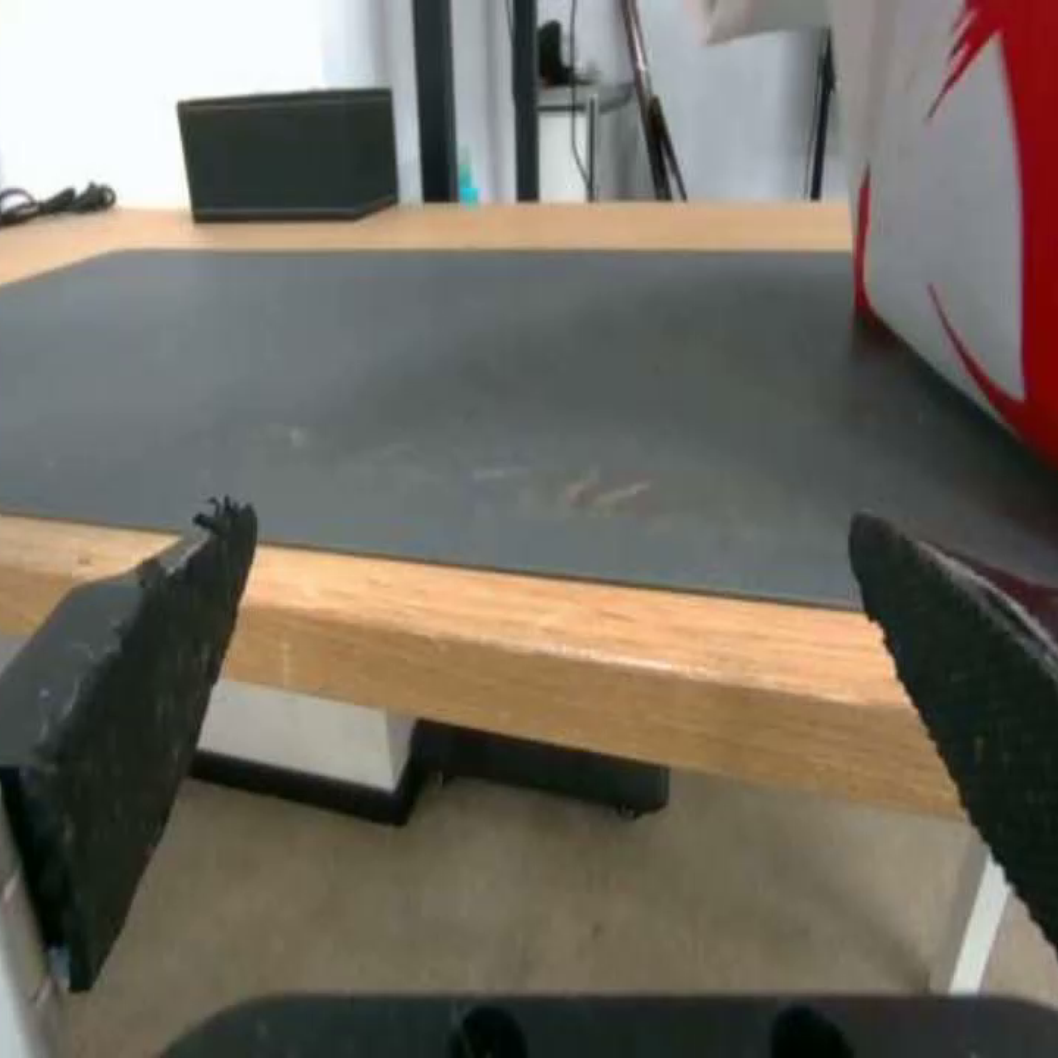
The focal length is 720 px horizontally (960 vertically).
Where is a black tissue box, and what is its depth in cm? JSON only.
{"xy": [297, 156], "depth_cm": 74.6}
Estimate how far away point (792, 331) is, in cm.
36.9
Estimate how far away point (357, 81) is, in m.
0.920
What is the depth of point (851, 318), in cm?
38.2
